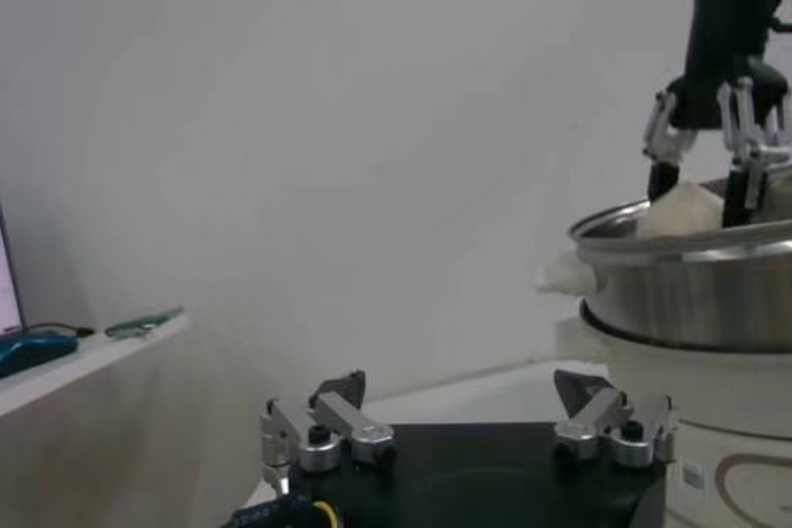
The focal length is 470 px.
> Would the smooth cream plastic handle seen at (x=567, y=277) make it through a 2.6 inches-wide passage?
Yes.
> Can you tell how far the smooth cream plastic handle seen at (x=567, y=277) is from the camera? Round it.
Approximately 15 inches.
